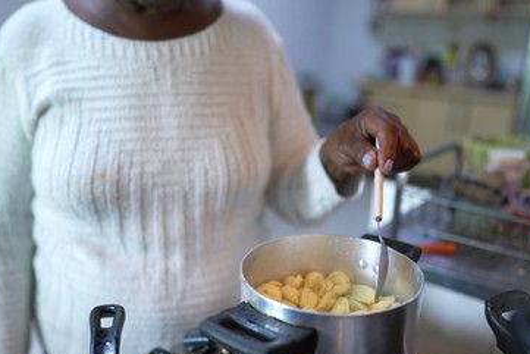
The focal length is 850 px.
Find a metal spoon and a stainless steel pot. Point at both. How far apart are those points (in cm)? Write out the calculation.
Metal spoon: pixel (379, 234), depth ≈ 108.7 cm
Stainless steel pot: pixel (322, 332), depth ≈ 93.4 cm
Offset in the image plane ≈ 13.5 cm
Depth offset = 108.7 - 93.4 = 15.3 cm
Distance = sqrt(offset in the image plane^2 + depth offset^2) = sqrt(13.5^2 + 15.3^2) = 20.4 cm
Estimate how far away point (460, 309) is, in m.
1.747
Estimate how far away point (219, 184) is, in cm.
147.0
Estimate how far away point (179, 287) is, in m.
1.461
